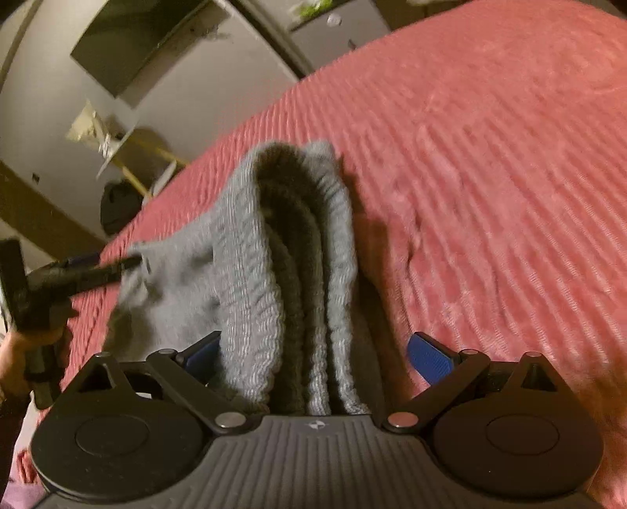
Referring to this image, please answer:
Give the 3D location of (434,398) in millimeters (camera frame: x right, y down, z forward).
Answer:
(29, 34, 64)

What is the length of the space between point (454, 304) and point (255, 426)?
0.414 ft

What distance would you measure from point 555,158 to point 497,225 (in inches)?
2.98

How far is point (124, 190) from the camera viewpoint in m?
1.82

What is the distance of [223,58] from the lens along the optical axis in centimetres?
143.4

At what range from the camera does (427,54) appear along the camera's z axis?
0.962ft

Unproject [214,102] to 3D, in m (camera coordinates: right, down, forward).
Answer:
(-0.713, -1.104, 1.673)

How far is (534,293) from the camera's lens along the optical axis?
0.399 feet

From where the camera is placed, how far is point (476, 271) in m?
0.15

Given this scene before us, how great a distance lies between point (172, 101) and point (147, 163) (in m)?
0.54

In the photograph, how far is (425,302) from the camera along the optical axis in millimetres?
155

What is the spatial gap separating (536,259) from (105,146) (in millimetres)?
2153

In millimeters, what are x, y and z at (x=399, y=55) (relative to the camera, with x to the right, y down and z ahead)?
(117, -308, 335)

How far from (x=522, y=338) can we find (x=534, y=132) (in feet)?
0.52

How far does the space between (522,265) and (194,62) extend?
2048 millimetres

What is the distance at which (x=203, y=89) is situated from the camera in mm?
1584

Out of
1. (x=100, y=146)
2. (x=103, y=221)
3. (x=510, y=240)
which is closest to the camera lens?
(x=510, y=240)

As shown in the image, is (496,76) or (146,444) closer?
(146,444)

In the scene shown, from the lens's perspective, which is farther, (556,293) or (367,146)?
(367,146)

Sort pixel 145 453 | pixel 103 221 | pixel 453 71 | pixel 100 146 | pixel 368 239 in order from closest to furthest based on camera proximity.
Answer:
1. pixel 145 453
2. pixel 368 239
3. pixel 453 71
4. pixel 100 146
5. pixel 103 221

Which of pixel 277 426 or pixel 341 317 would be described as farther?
pixel 341 317

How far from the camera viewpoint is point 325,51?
1.10 meters

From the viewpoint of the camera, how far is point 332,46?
42.61 inches
